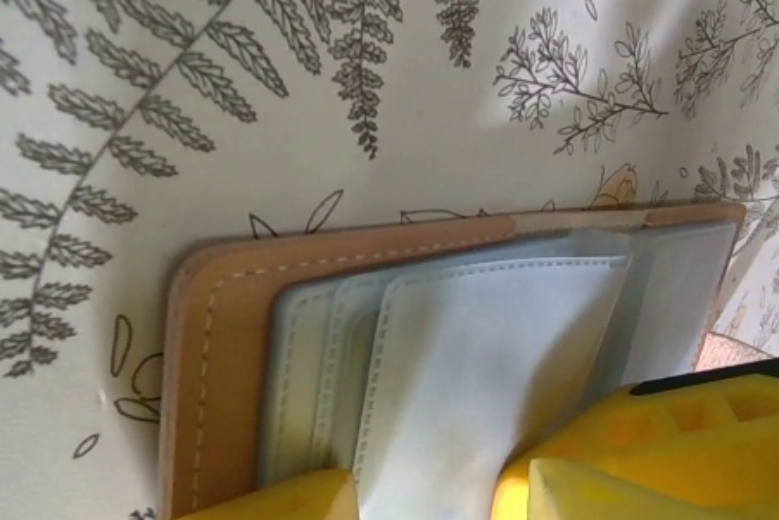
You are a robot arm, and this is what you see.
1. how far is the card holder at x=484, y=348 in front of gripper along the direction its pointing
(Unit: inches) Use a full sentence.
Along where the gripper points, the separation between its tips and the card holder at x=484, y=348 is 0.9 in.
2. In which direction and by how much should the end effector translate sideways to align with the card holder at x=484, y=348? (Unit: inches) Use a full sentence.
The left/right gap between the gripper fingers and the card holder at x=484, y=348 measures 0.3 in to the right.
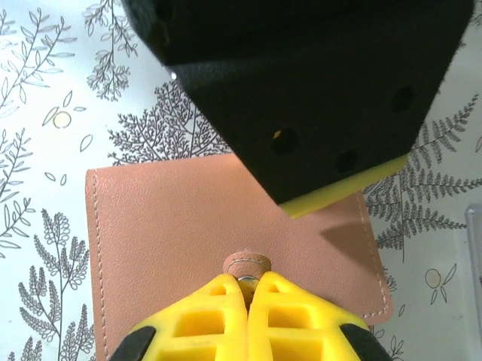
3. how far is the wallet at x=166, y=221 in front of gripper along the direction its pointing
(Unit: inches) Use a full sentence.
Along where the gripper points, the separation between its tips and the wallet is 0.8 in.
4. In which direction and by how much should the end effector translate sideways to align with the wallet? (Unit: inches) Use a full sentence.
The left/right gap between the gripper fingers and the wallet measures 1.1 in to the left.
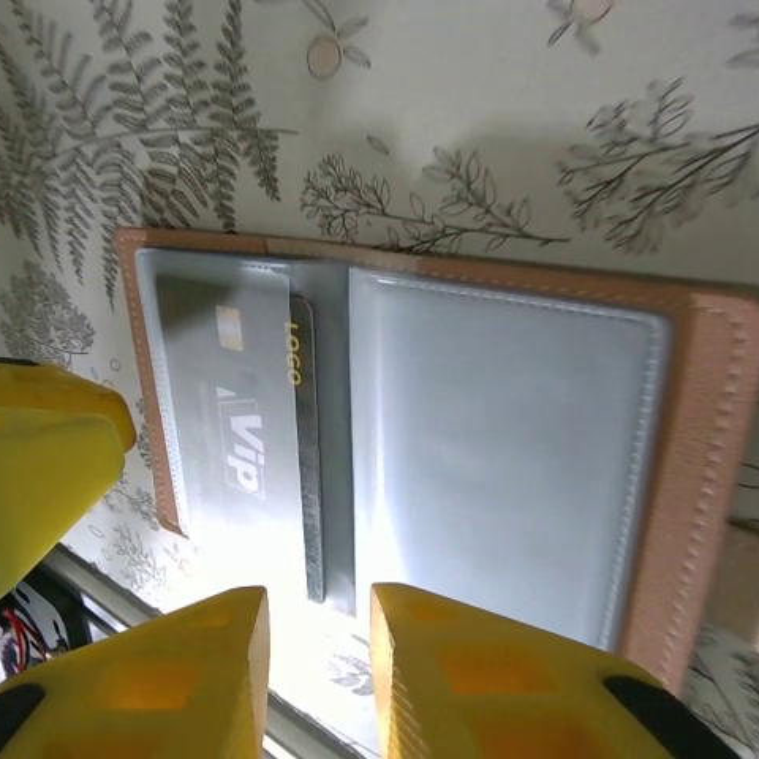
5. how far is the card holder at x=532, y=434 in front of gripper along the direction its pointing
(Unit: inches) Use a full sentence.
Along where the gripper points, the separation between its tips and the card holder at x=532, y=434 is 1.1 in.
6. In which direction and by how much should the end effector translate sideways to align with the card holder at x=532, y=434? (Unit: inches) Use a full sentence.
The left/right gap between the gripper fingers and the card holder at x=532, y=434 measures 1.6 in to the right.
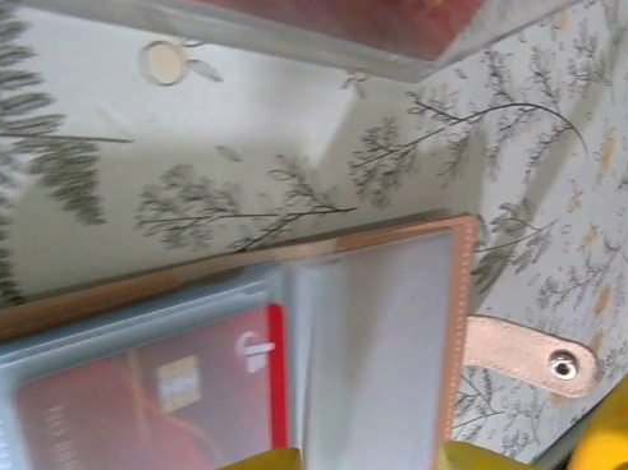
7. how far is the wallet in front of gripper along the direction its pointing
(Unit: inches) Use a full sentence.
Along where the gripper points, the separation between its tips and the wallet is 2.2 in.
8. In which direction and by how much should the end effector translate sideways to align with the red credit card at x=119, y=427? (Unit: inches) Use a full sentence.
The left/right gap between the gripper fingers and the red credit card at x=119, y=427 measures 1.8 in to the left.
